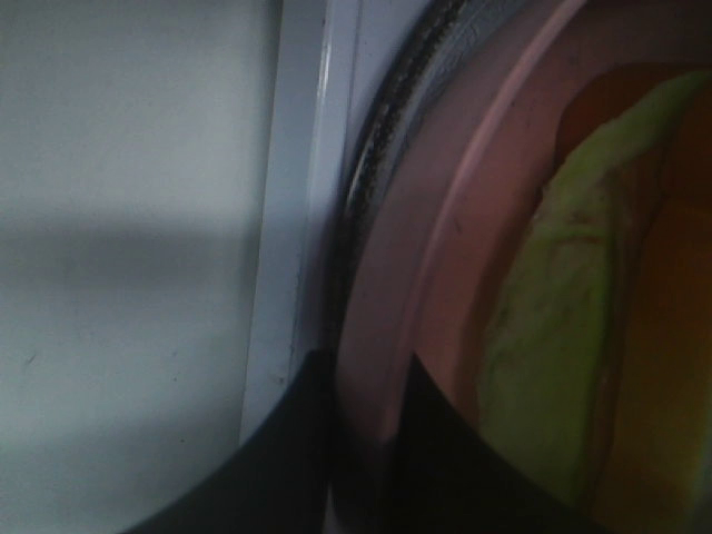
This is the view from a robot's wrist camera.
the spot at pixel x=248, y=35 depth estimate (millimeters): 158
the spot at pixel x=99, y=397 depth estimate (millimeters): 158
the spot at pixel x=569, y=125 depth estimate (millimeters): 130
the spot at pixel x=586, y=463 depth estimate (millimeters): 133
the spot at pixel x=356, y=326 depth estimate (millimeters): 99
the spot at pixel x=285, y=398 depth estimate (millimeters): 94
